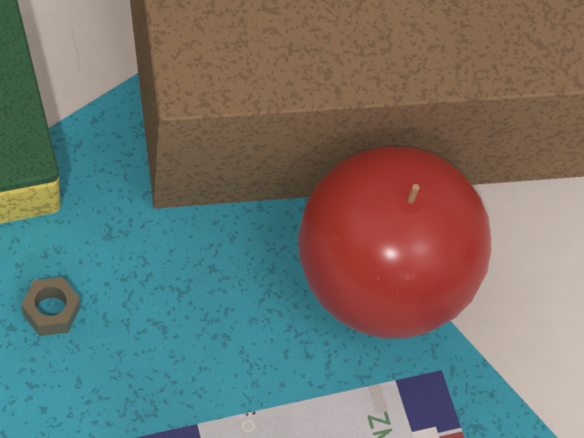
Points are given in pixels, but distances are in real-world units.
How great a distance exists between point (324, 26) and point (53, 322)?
153mm

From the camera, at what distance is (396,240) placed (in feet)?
1.724

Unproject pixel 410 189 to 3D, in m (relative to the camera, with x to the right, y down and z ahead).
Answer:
(0.043, -0.011, 0.533)

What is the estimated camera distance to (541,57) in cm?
56.5

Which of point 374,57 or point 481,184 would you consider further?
point 481,184

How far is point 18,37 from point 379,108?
151mm

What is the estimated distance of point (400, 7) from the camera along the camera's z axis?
56.8 centimetres

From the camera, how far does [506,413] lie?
1.871 ft

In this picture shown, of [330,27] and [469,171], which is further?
[469,171]

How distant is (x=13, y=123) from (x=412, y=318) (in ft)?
0.567

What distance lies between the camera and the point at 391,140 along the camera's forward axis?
0.572 meters

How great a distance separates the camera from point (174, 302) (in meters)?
0.576

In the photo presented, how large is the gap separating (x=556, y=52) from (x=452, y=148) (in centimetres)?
5.6

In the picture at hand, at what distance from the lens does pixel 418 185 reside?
0.522m

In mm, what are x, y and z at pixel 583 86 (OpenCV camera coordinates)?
(112, -51, 561)

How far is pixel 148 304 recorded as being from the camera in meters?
0.575
